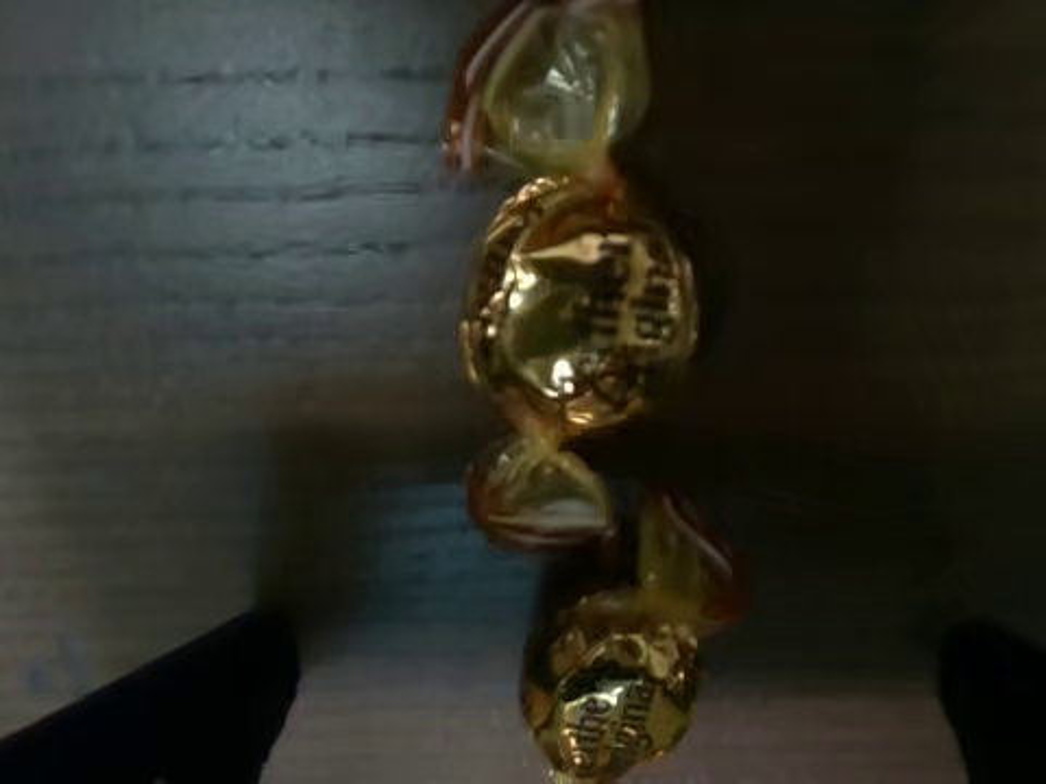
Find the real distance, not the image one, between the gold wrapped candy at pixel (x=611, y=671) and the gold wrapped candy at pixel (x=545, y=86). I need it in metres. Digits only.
0.061
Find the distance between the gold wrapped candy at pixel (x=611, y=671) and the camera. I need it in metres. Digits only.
0.080
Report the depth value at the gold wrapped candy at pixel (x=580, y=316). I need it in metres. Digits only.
0.065
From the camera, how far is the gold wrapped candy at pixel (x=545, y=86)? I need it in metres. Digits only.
0.064
